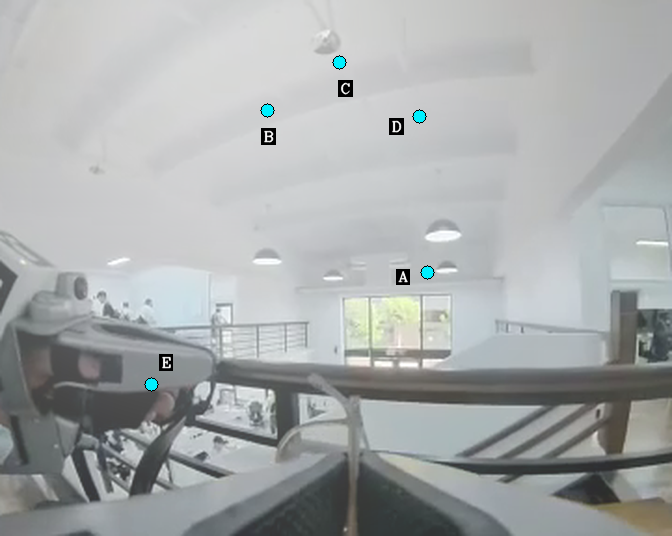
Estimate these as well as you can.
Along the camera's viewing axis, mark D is 3.35 m out.
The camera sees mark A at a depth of 5.91 m.
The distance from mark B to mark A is 4.34 m.
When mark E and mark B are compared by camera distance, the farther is mark B.
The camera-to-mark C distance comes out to 2.65 m.
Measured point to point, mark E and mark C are 3.34 m apart.
